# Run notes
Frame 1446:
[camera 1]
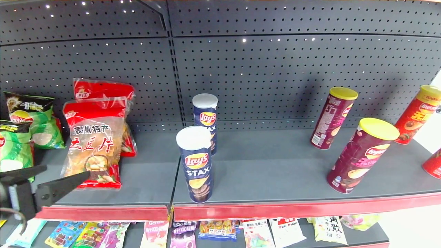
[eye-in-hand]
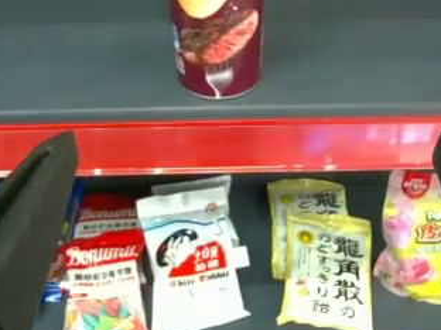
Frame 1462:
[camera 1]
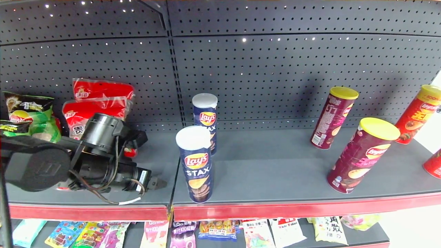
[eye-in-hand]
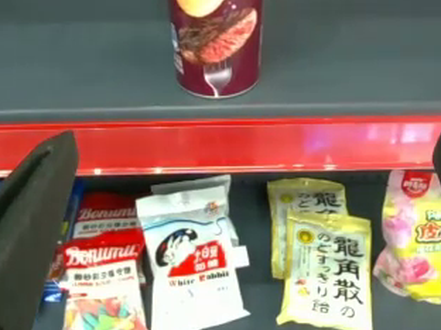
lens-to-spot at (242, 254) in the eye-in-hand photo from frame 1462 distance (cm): 70
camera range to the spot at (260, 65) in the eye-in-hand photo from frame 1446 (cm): 35
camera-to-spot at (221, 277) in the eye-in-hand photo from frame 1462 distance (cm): 68
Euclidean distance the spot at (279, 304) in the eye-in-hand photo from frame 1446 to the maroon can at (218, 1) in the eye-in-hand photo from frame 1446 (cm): 50
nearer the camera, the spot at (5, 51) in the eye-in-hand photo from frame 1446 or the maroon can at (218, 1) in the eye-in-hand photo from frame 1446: maroon can at (218, 1) in the eye-in-hand photo from frame 1446
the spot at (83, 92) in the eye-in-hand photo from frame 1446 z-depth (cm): 35
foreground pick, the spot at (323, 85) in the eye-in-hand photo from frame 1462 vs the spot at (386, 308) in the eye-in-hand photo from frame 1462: spot at (323, 85) in the eye-in-hand photo from frame 1462
